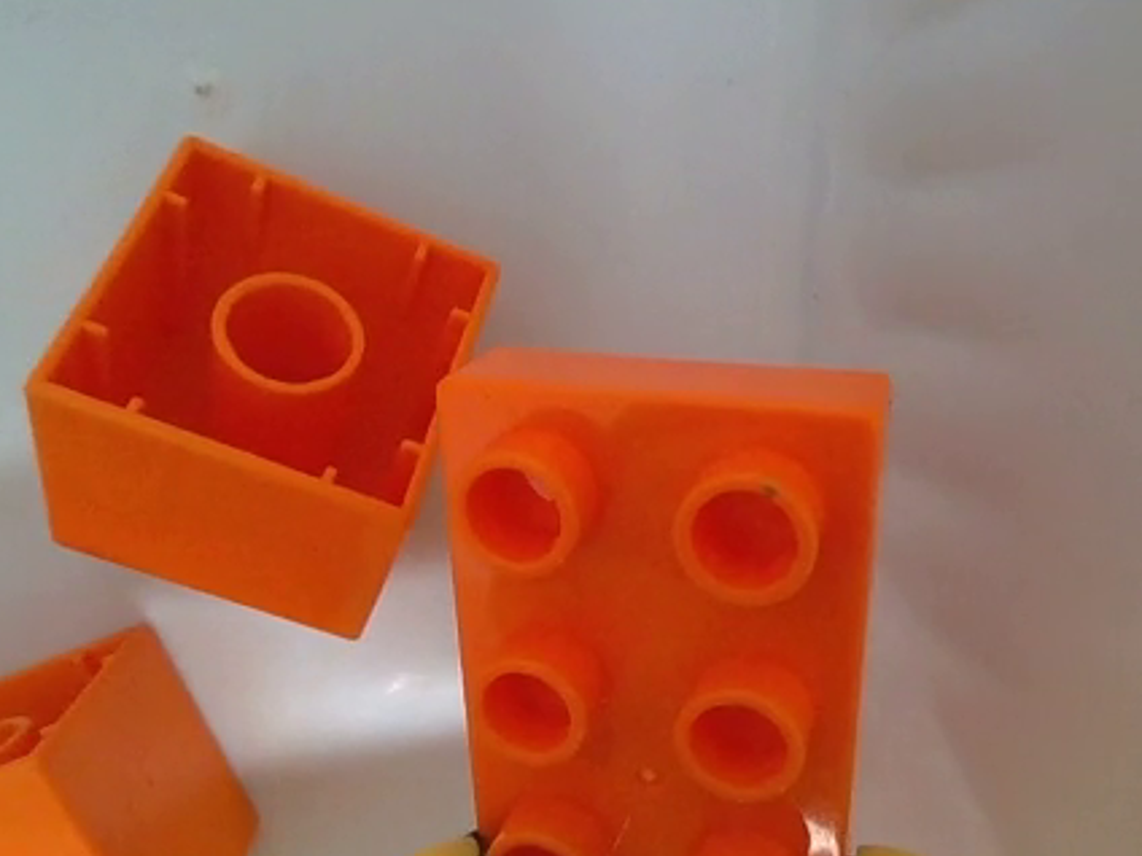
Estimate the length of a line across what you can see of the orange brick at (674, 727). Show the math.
Actual size ≈ 2.8 cm
Endpoints: (469, 714), (853, 740)
Size in pixels = √((853 − 469)² + (740 − 714)²) = 385 px
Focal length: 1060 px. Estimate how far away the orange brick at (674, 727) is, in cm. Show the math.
Distance = focal length × actual size / size in pixels = 1060 × 2.8 / 385 = 7.7 cm
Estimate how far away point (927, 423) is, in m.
0.114
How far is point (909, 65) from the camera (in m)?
0.108
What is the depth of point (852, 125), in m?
0.113
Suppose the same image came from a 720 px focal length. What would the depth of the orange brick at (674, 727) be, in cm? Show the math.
Distance = focal length × actual size / size in pixels = 720 × 2.8 / 385 = 5.2 cm
